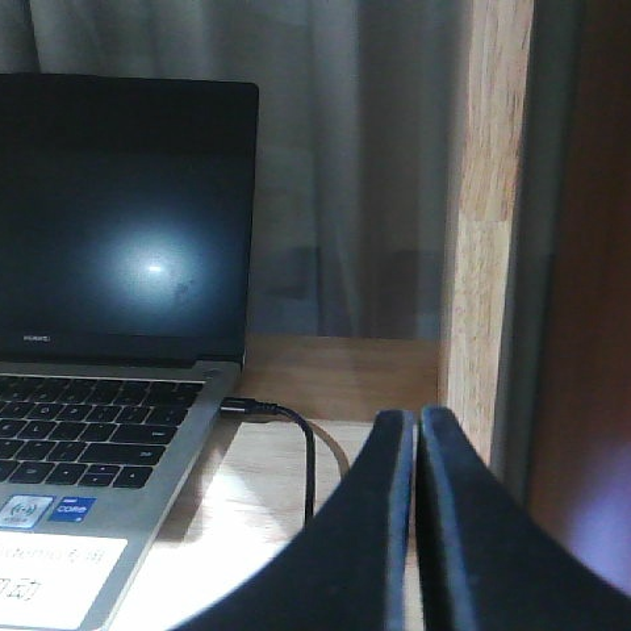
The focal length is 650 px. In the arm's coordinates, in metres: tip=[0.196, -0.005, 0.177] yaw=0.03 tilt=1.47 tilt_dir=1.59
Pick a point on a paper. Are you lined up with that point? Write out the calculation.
Paper: pixel (49, 577)
Going straight down, the gripper lands: below the image
Error right in the image ≈ -0.162 m
Error up in the image ≈ 0.130 m
Image right, in the arm's axes = (cos(yaw), sin(yaw)) = (cos(0.03), sin(0.03)) = (1.000, 0.030)
Image up, in the arm's axes = (-sin(yaw), cos(yaw)) = (-0.030, 1.000)
Move = error right · image right + error up · image up = -0.162 · (1.000, 0.030) + 0.130 · (-0.030, 1.000) = (-0.166, 0.125) m
Goal = tip + move = (0.196, -0.005) + (-0.166, 0.125) = (0.030, 0.120) m
Distance to move = √((-0.166)² + 0.125²) = 0.208 m
Lined up (within 0.02 m)? 0.208 ≥ 0.02, so no
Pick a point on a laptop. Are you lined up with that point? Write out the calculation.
Laptop: pixel (125, 176)
Going straight down, the gripper lands: below the image
Error right in the image ≈ -0.204 m
Error up in the image ≈ 0.388 m
Image right, in the arm's axes = (cos(yaw), sin(yaw)) = (cos(0.03), sin(0.03)) = (1.000, 0.030)
Image up, in the arm's axes = (-sin(yaw), cos(yaw)) = (-0.030, 1.000)
Move = error right · image right + error up · image up = -0.204 · (1.000, 0.030) + 0.388 · (-0.030, 1.000) = (-0.216, 0.382) m
Goal = tip + move = (0.196, -0.005) + (-0.216, 0.382) = (-0.020, 0.377) m
Distance to move = √((-0.216)² + 0.382²) = 0.439 m
Lined up (within 0.02 m)? 0.439 ≥ 0.02, so no
